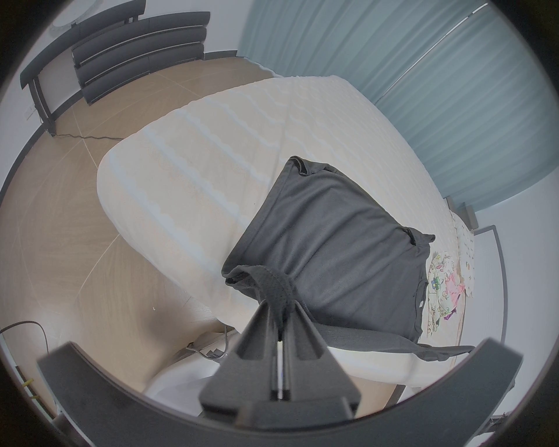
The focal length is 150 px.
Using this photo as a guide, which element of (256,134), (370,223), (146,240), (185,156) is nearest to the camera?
(146,240)

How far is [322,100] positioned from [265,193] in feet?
1.69

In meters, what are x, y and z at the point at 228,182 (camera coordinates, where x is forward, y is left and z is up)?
(0.226, 0.078, 0.063)

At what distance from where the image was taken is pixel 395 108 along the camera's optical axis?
93.7 centimetres

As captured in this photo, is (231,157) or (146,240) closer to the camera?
(146,240)

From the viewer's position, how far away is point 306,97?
0.43m

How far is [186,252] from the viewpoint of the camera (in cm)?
17.7

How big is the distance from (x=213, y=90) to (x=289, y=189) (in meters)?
1.32

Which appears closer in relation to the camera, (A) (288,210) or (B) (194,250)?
(B) (194,250)

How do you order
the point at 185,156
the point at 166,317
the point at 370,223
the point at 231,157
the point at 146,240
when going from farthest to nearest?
the point at 166,317
the point at 370,223
the point at 231,157
the point at 185,156
the point at 146,240

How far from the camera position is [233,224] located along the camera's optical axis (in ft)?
0.69

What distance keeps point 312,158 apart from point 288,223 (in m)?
0.18

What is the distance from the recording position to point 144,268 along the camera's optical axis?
464 millimetres

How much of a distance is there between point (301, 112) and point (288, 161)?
0.23 metres

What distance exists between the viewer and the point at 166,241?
0.561 ft

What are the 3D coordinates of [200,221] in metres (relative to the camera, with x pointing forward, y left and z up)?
(0.192, 0.107, 0.003)

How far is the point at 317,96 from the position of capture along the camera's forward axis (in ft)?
1.54

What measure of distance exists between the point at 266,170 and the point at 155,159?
187mm

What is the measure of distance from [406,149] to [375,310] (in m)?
1.09

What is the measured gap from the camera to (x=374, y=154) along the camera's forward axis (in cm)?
47.1

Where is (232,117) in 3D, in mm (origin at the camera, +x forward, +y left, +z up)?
(268, 97, 221)

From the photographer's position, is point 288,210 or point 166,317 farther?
point 166,317

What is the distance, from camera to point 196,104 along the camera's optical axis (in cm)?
24.3
